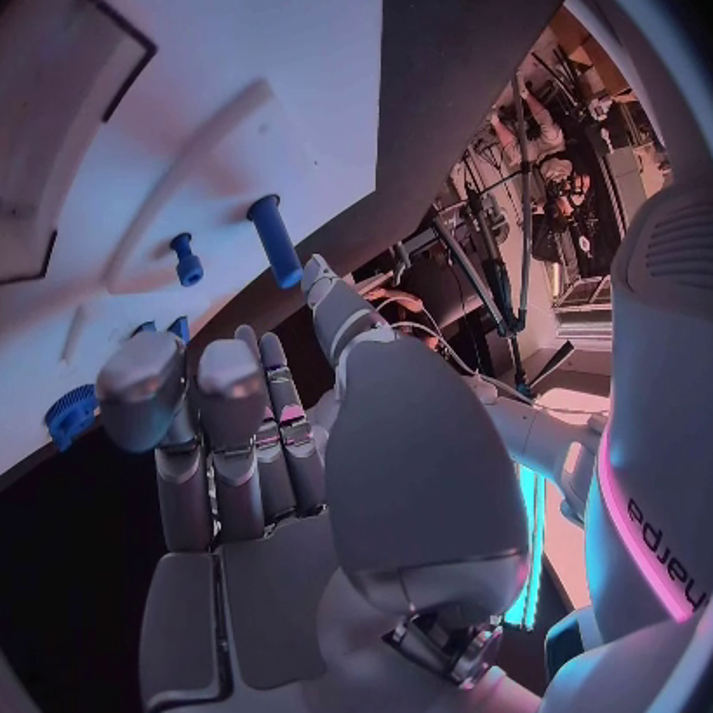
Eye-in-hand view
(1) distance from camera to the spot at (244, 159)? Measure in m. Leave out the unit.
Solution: 0.088
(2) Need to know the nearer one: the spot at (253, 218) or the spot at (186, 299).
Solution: spot at (253, 218)
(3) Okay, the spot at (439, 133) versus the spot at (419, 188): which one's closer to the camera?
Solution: spot at (439, 133)
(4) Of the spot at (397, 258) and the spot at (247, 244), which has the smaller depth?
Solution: spot at (247, 244)
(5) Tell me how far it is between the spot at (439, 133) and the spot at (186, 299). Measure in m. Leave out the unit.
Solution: 0.248
